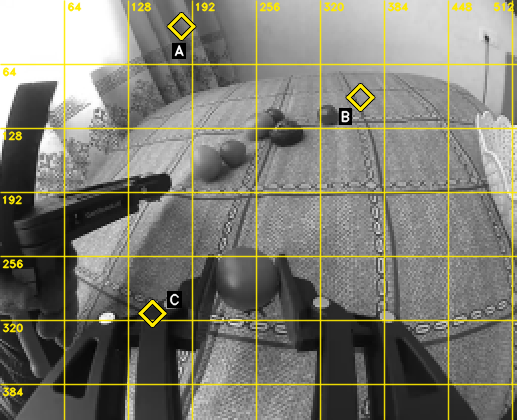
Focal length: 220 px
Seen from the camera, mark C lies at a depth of 6.8 cm.
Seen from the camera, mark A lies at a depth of 57.4 cm.
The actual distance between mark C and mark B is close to 38.3 cm.
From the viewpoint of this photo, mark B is 30.0 cm away.
